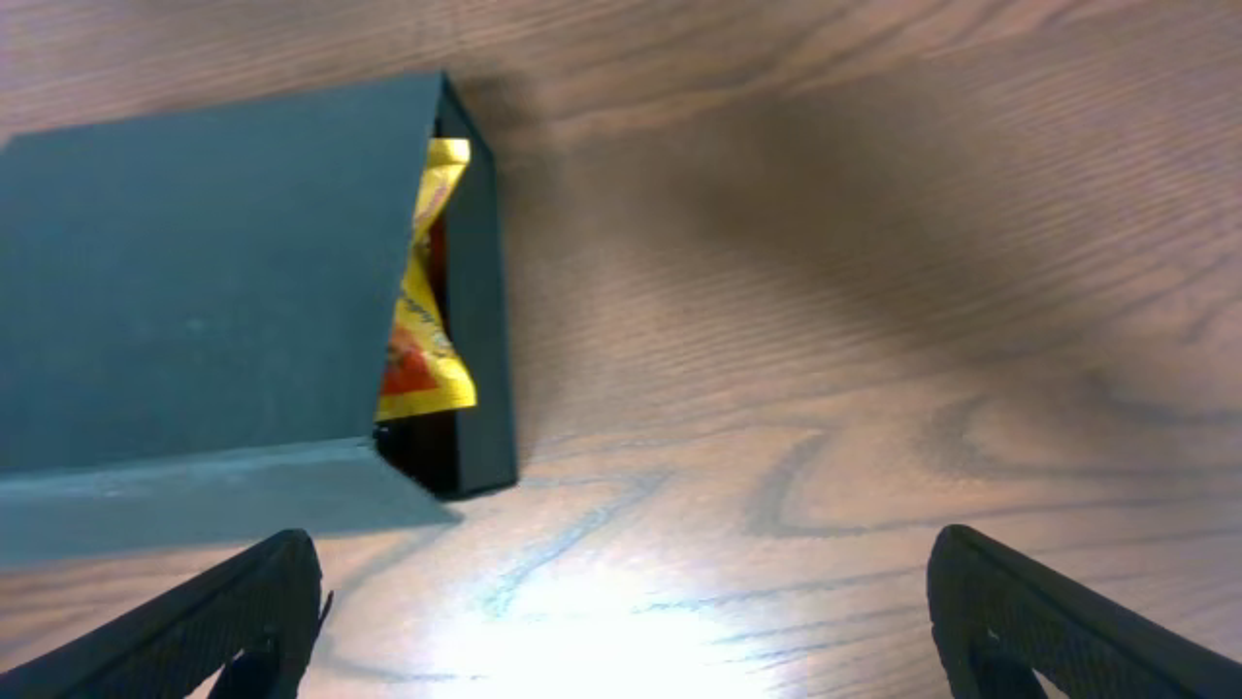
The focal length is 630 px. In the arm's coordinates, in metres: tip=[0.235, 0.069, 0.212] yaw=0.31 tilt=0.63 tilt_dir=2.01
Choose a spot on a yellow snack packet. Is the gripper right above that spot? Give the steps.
Yellow snack packet: pixel (429, 385)
Going straight down, the gripper lands at: (660, 502)
Offset right in the picture ≈ -0.085 m
Offset up in the picture ≈ 0.047 m
Picture right, in the arm's axes = (cos(yaw), sin(yaw)) = (cos(0.31), sin(0.31)) = (0.952, 0.305)
Picture up, in the arm's axes = (-sin(yaw), cos(yaw)) = (-0.305, 0.952)
Move = offset right × picture right + offset up × picture up = -0.085 × (0.952, 0.305) + 0.047 × (-0.305, 0.952) = (-0.095, 0.019) m
New position = tip + move = (0.235, 0.069) + (-0.095, 0.019) = (0.140, 0.088) m
Distance to move = √((-0.095)² + 0.019²) = 0.097 m
Lined up (within 0.02 m)? 0.097 ≥ 0.02, so no
